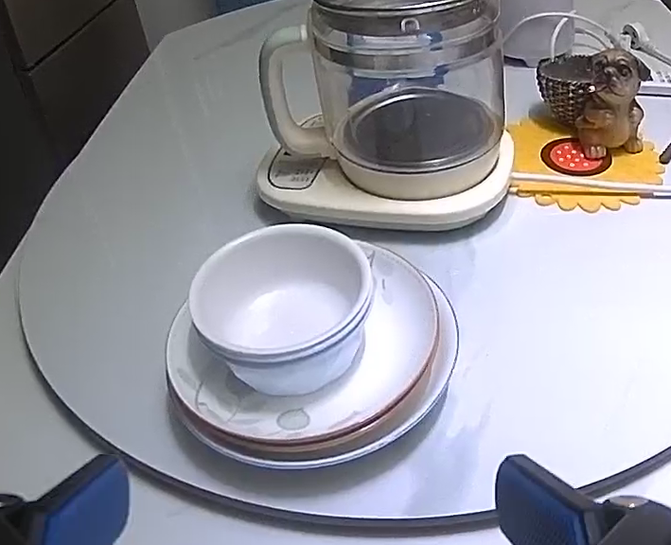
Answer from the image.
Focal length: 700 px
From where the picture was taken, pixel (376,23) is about 49.6 centimeters away.
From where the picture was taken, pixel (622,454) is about 41.6 centimeters away.
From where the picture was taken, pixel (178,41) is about 115.6 centimeters away.
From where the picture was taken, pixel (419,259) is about 58.5 centimeters away.
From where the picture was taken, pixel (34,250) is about 69.4 centimeters away.
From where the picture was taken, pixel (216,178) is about 74.6 centimeters away.
